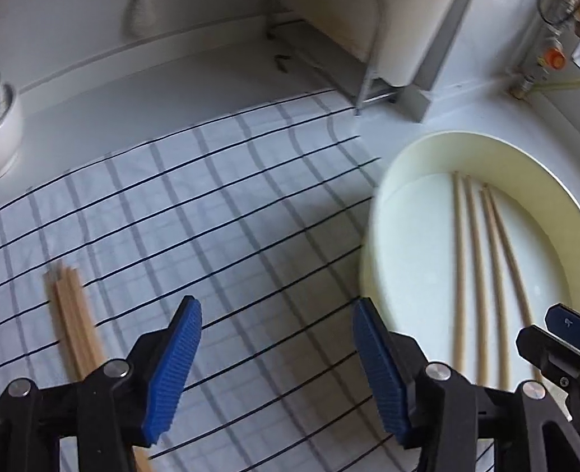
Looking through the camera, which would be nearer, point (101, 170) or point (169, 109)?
point (101, 170)

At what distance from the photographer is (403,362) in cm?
8.2

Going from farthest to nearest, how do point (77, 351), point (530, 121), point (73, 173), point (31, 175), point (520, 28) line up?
1. point (530, 121)
2. point (520, 28)
3. point (31, 175)
4. point (73, 173)
5. point (77, 351)

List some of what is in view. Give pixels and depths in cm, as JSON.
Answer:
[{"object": "checked cloth", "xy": [222, 206], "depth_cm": 32.1}]

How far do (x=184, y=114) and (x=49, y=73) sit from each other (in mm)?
208

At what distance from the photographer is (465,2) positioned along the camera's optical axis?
28.0 cm

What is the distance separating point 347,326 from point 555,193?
0.925ft

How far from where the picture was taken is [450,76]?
0.39 m

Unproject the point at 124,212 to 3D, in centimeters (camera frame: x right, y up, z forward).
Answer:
(-15.8, 2.1, 30.1)

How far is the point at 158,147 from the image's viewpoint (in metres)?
0.32

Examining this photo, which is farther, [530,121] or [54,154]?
[530,121]

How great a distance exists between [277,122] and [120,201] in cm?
18.1

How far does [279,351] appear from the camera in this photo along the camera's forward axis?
264mm

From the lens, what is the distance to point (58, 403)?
0.202 ft

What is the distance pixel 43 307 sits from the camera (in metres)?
0.24

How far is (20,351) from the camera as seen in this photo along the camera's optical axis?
0.726 feet

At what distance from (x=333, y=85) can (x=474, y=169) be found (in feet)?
0.68

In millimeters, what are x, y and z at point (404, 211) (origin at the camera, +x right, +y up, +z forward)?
(109, 23, 314)
